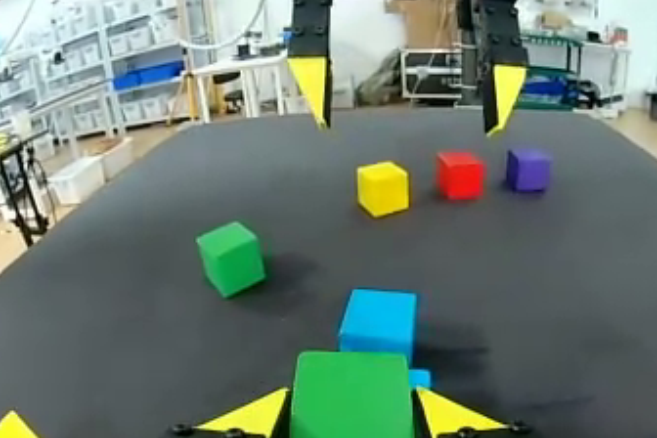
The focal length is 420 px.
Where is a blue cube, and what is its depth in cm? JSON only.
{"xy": [378, 325], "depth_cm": 17.0}
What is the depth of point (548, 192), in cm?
33.7
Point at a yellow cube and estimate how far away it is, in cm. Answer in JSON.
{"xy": [382, 180], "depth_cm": 30.5}
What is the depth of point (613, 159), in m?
0.407
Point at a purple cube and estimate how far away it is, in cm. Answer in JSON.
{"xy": [530, 165], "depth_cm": 33.0}
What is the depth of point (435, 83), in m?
3.459
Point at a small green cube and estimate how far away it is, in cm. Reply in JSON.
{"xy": [350, 423], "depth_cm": 8.9}
